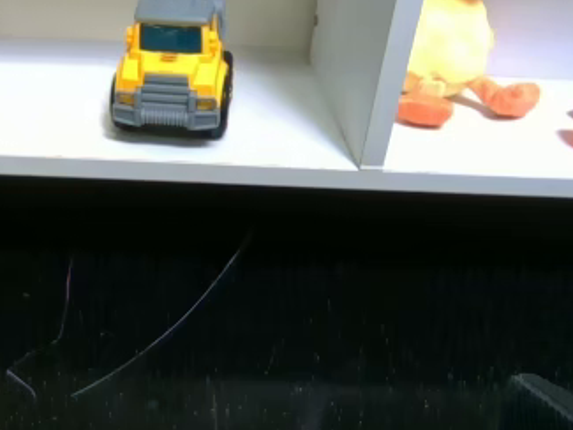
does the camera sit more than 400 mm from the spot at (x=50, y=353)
No
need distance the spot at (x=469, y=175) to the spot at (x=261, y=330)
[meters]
Looks like 0.139 m.
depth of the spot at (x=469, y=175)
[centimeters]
Roughly 31.2 cm from the viewpoint.
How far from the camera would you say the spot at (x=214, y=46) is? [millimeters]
Looks like 322 mm.
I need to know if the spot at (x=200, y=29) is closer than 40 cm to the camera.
Yes
